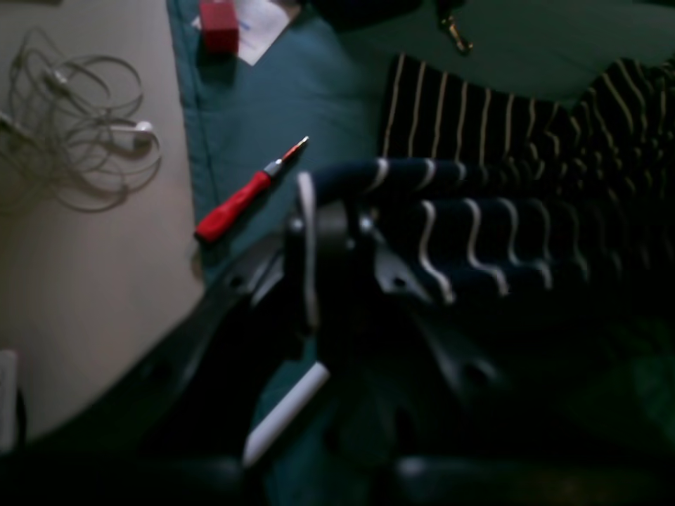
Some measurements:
Out of the red block at <219, 24> and the white marker at <285, 414>, the one further from the camera is the red block.
Pixel <182, 158> sits 32.9 cm from the camera.
The distance between the lens and the red screwdriver at <246, 192> is 32.4 cm.
The range from the camera to the table at <261, 105> is 36.2 cm.
Pixel <171, 161> sits 32.5 cm from the camera.
